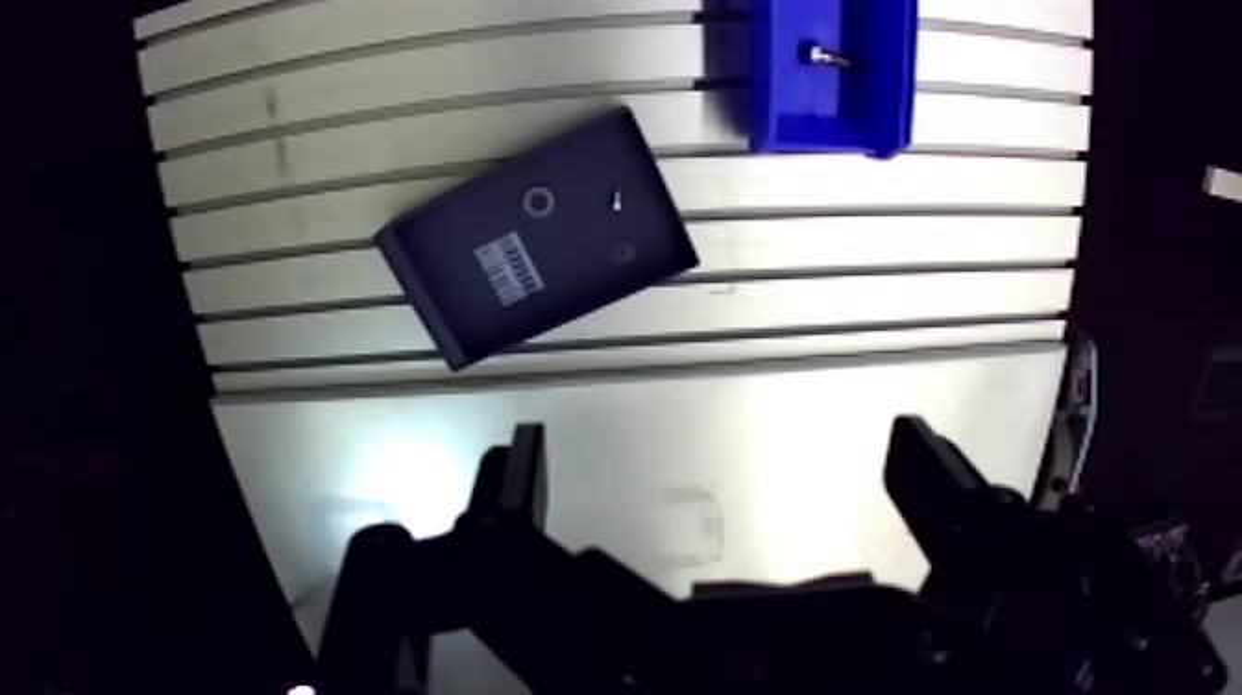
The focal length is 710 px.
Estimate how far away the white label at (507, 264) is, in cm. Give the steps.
True span ≈ 4.9 cm
Opposite edges: (495, 241), (524, 296)
Span in the image = √((524 − 495)² + (296 − 241)²) = 62 px
Depth = focal length × true span ÷ span in the image = 710 × 4.9 ÷ 62 = 56.1 cm
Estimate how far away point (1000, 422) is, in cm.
58.7
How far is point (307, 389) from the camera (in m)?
0.592
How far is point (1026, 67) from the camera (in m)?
0.461
